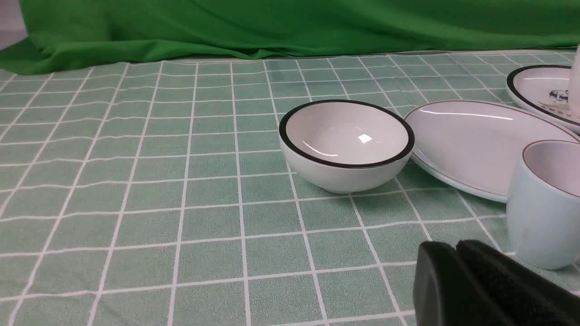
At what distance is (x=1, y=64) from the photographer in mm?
559

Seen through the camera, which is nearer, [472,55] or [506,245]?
[506,245]

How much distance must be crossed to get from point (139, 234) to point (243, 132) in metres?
0.167

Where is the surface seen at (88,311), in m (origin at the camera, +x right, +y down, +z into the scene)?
(-0.126, 0.089, 0.254)

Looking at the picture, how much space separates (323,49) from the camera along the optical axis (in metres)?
0.617

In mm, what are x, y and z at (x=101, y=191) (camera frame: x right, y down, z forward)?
(-161, 20, 349)

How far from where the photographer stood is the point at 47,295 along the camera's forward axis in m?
0.262

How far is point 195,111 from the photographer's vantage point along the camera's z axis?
1.544 ft

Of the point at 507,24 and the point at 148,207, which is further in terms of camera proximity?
the point at 507,24

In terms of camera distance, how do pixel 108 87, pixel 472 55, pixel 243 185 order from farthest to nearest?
1. pixel 472 55
2. pixel 108 87
3. pixel 243 185

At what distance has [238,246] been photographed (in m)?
0.301

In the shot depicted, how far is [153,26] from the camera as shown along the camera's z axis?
579mm

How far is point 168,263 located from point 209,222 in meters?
0.046

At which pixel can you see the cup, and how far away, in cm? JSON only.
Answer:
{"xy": [544, 204], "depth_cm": 25.6}

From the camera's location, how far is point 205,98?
0.499 meters

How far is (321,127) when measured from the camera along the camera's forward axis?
1.237 feet

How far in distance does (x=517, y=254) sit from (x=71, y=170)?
1.234 ft
